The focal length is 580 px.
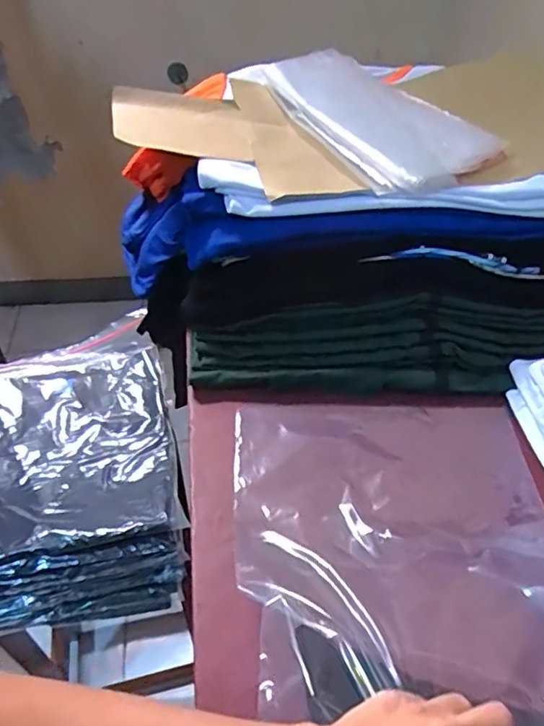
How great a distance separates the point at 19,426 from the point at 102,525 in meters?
0.215

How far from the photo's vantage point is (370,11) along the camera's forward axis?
5.153 ft

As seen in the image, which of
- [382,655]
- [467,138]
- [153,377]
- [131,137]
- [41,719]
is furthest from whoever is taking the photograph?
[153,377]

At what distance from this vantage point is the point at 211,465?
0.591m

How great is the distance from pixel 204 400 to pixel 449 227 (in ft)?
1.103

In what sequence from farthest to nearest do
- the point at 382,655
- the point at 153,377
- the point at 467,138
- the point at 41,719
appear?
the point at 153,377, the point at 467,138, the point at 382,655, the point at 41,719

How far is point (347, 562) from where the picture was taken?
51.1 centimetres

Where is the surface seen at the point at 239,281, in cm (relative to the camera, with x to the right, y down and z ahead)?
(-3.6, -9.1, 65.2)

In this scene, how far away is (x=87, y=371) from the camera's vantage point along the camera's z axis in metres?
0.828

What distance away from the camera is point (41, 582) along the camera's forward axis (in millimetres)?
625

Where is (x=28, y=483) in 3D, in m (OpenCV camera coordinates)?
(-0.290, 0.144, 0.691)

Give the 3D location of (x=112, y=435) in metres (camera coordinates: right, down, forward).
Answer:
(-0.205, 0.093, 0.747)

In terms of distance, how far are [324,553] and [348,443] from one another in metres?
0.134

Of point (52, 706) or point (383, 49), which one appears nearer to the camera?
point (52, 706)

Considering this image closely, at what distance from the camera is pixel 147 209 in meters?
0.757

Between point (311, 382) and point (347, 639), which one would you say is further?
point (311, 382)

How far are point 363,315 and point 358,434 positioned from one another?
0.458 feet

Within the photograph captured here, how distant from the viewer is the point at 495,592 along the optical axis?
48.4 cm

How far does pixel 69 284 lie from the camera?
6.274 ft

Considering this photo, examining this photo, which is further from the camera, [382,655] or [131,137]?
[131,137]

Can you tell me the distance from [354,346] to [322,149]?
246mm

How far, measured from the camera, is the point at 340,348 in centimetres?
66.9

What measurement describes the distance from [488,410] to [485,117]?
49.3cm
